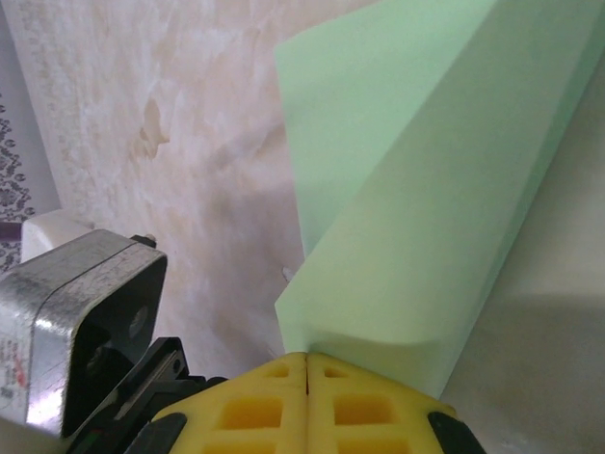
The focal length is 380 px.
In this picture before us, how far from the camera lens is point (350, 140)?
3.88 inches

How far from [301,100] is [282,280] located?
0.064m

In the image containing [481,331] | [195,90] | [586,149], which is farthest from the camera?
[195,90]

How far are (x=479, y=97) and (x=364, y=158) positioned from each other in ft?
0.107

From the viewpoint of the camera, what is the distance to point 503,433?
0.083m

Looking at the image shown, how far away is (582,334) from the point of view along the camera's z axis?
67mm

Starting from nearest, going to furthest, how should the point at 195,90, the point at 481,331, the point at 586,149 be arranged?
the point at 586,149 → the point at 481,331 → the point at 195,90

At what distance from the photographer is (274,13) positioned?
0.110 meters

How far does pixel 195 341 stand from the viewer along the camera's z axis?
237 mm

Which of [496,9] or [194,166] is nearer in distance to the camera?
[496,9]

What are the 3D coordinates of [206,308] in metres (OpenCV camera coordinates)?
(-0.053, 0.045, 0.208)

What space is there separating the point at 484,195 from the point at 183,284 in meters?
0.195

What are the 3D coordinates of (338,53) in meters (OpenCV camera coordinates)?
(0.009, -0.044, 0.095)

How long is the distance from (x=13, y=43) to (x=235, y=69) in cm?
75.0

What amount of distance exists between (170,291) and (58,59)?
278mm

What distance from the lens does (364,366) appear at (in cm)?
8.6

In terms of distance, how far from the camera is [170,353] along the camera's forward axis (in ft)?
0.570

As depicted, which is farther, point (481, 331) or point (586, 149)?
point (481, 331)

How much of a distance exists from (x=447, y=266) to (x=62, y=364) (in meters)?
0.088

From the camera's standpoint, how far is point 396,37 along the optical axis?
0.269 ft

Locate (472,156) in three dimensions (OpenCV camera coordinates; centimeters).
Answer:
(3.2, -1.3, 7.1)

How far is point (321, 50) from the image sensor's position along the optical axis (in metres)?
0.099
